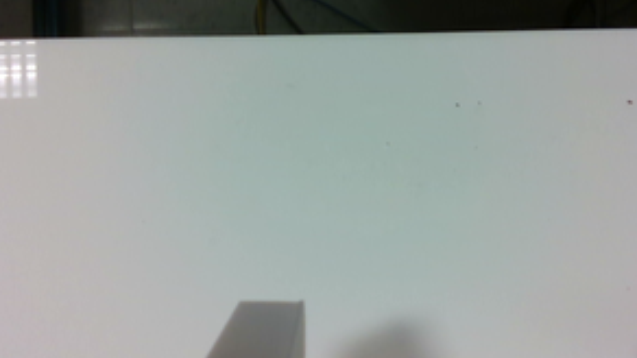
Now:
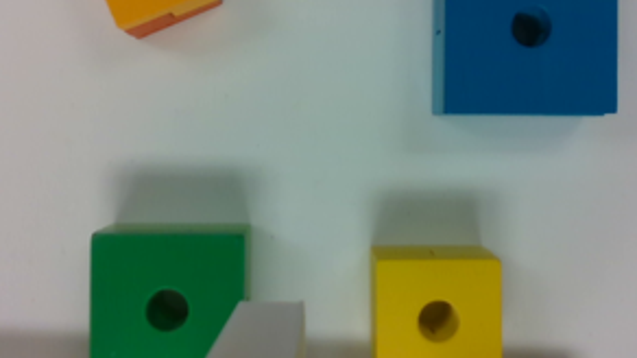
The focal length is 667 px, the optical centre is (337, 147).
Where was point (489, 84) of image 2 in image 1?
out of view
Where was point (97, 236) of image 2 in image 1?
out of view
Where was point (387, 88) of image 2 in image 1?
out of view
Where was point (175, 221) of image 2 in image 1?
out of view
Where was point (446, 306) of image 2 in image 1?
out of view
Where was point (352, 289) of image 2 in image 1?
out of view
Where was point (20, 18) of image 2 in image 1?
out of view
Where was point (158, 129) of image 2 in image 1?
out of view
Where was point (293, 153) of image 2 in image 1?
out of view
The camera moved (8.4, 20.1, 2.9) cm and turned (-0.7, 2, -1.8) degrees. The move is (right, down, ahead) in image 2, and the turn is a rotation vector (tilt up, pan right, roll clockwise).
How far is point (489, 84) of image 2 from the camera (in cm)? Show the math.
Same point in image 1: out of view, so can't triangulate
Depth by eye ≈ 25.8 cm
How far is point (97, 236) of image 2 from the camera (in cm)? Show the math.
Same point in image 1: out of view, so can't triangulate
Depth by eye ≈ 25.4 cm
